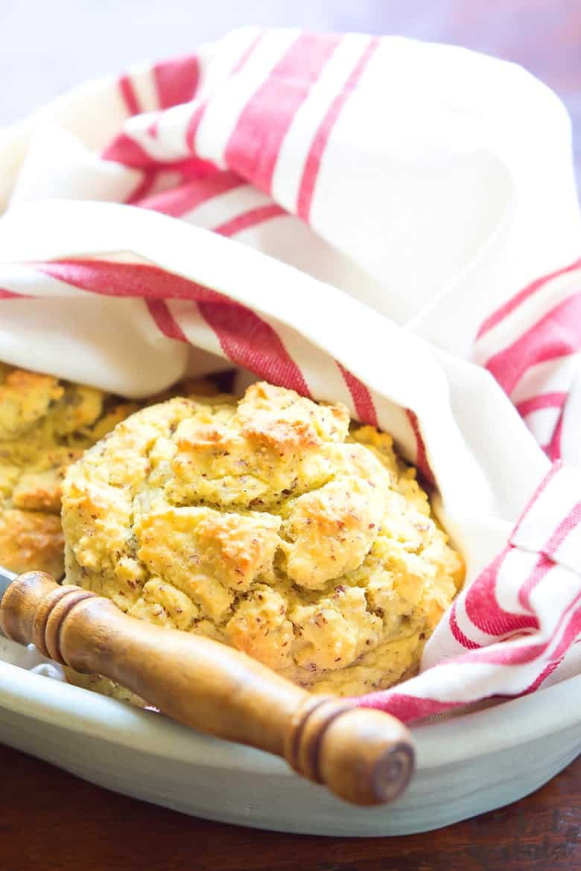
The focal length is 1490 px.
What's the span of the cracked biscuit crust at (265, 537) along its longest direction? From one end to the other, the cracked biscuit crust at (265, 537) is roughly 0.090 m.
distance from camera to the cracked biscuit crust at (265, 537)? In this image, the depth of the cracked biscuit crust at (265, 537) is roughly 0.327 m.
